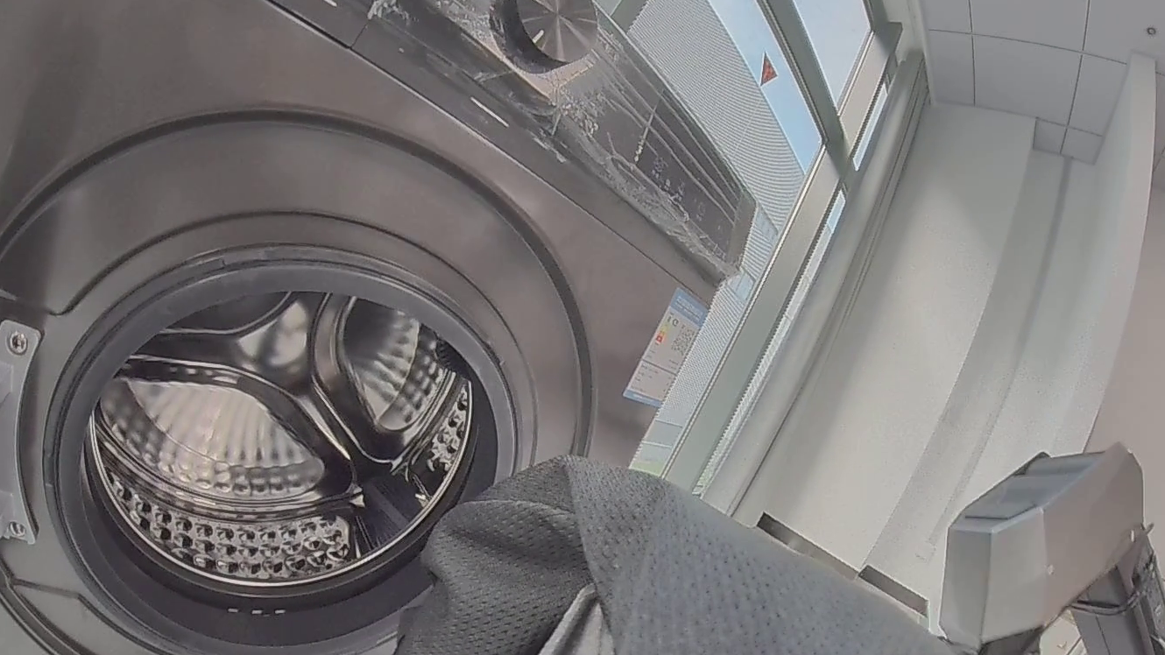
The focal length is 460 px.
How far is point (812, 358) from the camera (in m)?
2.25
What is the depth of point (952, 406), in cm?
208.9
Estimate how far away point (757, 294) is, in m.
2.19
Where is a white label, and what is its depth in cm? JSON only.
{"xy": [660, 362], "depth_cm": 42.6}
